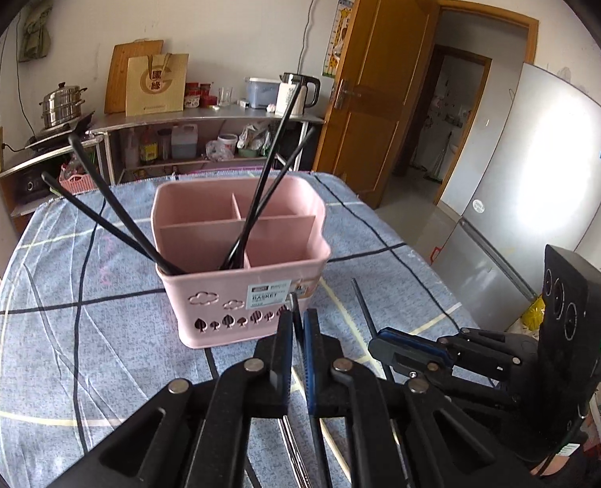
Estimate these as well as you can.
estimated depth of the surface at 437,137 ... 3045 millimeters
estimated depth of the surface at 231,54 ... 1089 millimeters
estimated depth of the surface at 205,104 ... 1139 millimeters
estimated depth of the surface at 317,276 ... 220 millimeters
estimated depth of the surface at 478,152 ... 1994 millimeters
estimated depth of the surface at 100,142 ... 719 millimeters
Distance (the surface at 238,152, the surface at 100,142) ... 854 millimeters
